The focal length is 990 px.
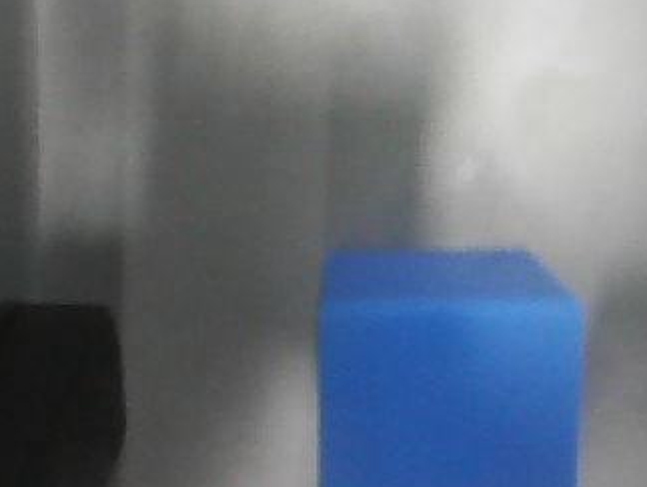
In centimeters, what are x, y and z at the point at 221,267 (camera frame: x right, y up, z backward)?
(-1.6, -0.4, -16.2)

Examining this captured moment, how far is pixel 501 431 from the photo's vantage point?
130mm

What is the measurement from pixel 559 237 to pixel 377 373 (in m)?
0.050

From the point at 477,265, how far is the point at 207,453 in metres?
0.056

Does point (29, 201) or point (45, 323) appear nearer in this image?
point (45, 323)

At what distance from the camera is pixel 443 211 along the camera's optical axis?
0.530ft

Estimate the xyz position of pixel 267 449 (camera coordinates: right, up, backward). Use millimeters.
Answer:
(-9, -34, -168)

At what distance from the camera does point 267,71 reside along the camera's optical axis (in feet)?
0.515

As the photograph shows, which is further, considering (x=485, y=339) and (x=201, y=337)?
(x=201, y=337)

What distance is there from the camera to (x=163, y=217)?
16.1 centimetres

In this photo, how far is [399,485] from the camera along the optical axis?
13.2 centimetres

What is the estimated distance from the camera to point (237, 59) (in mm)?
157

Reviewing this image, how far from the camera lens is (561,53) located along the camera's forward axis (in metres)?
0.157

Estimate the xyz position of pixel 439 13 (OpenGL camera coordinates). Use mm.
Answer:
(19, 37, -156)

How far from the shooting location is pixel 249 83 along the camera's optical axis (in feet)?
0.516

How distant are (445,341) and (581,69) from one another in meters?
0.057

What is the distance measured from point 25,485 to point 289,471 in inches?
3.19

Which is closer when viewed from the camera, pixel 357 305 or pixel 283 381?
pixel 357 305

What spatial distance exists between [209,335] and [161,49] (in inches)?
1.84

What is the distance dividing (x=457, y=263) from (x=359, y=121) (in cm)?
2.8

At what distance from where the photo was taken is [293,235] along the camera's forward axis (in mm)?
162
